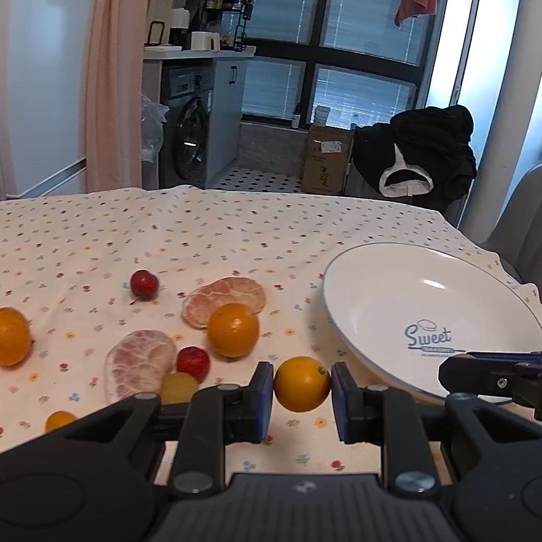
width of the small orange located at (x=233, y=330):
3.6 centimeters
deeper object, the small red fruit located at (x=193, y=360) vs the pink peeled citrus segment located at (x=205, y=300):
the pink peeled citrus segment
more distant: the small orange located at (x=233, y=330) or the white plate:
the white plate
